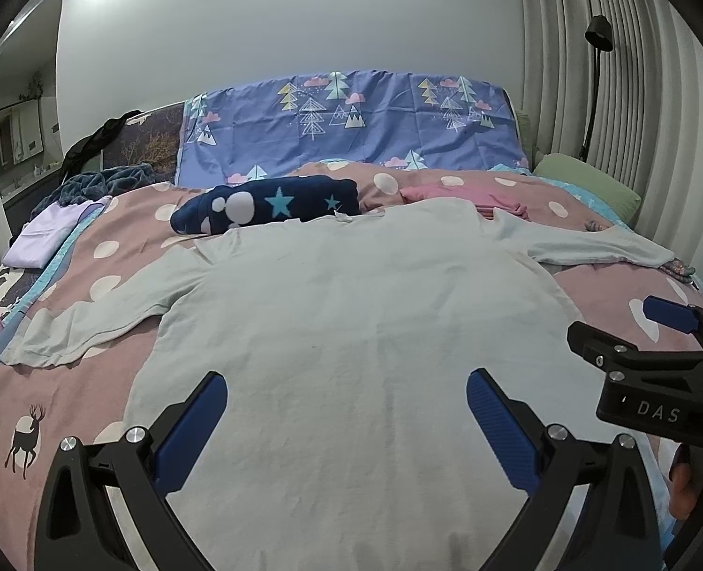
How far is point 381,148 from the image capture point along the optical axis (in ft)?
3.311

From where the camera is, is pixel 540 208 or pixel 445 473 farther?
pixel 540 208

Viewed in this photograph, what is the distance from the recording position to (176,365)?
21.4 cm

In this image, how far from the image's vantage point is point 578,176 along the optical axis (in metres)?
0.836

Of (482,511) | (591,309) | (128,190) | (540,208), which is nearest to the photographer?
(482,511)

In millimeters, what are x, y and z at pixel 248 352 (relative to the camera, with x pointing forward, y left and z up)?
(232, 88, -57)

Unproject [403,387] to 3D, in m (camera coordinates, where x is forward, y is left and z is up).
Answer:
(0.204, -0.039, -0.076)

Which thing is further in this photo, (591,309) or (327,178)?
(327,178)

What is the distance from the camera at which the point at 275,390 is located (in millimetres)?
203

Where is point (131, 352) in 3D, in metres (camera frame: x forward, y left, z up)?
(0.232, 0.232, -0.070)

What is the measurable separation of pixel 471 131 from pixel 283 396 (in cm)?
123.1

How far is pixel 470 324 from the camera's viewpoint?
0.254 m

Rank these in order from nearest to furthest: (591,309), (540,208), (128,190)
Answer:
(591,309)
(540,208)
(128,190)

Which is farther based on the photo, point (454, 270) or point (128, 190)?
point (128, 190)

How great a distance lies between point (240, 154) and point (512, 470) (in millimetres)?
1148

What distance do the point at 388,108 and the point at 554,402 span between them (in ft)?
3.733

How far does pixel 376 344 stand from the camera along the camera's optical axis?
23.8cm

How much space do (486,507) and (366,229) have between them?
37.3 centimetres

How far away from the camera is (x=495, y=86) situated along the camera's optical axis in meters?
0.998

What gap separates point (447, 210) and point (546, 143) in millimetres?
1299

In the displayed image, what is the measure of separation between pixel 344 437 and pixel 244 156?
1058 millimetres

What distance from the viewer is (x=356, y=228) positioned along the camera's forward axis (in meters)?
0.424

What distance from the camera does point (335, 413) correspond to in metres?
0.187
